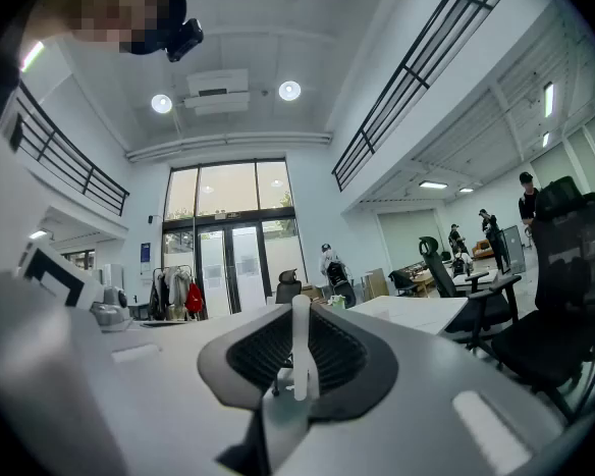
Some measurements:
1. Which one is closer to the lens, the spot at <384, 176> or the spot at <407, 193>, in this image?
the spot at <384, 176>
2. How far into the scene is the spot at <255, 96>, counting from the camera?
3.07 m
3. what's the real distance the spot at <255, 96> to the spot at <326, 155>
2.67 m
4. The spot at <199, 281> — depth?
3.27 m
